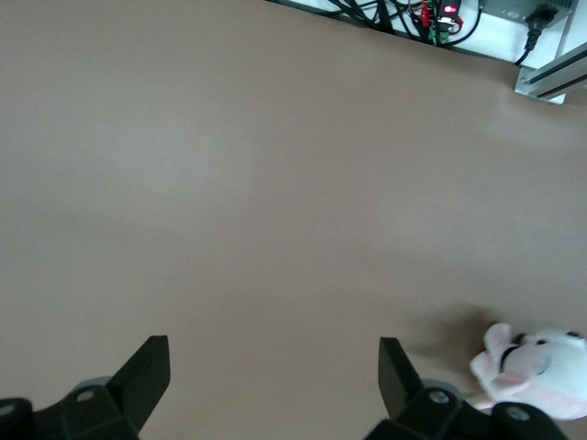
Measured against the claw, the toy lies right.
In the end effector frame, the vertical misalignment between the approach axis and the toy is 15 cm down.
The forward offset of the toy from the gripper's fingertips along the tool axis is 26 cm.
